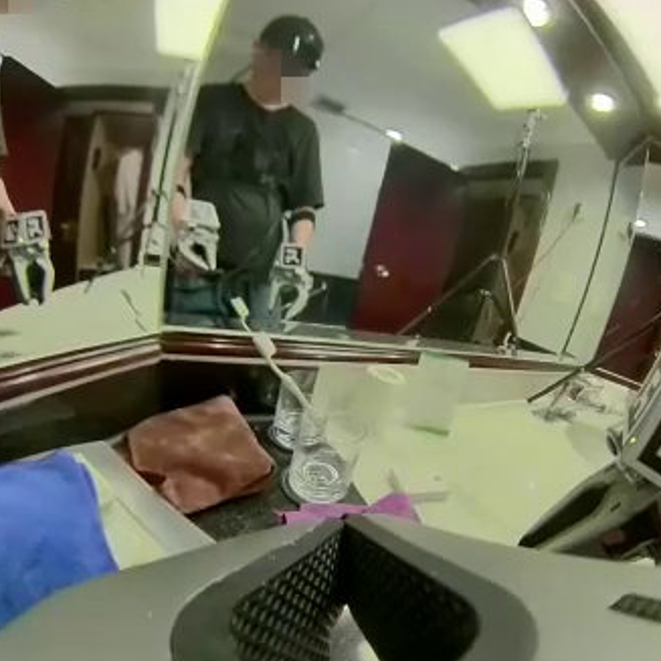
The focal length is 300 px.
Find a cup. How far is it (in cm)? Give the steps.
Pixel: (320, 451)
Endpoints: (293, 450), (354, 465)
Size in pixels = √((354 - 293)² + (465 - 450)²) = 63 px
Actual size ≈ 7.4 cm
Depth = focal length · actual size / size in pixels = 300 · 7.4 / 63 = 35.2 cm
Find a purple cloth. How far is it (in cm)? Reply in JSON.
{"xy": [397, 506], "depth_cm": 30.2}
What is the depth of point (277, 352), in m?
0.438
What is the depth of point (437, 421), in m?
0.542
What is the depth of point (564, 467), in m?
0.516
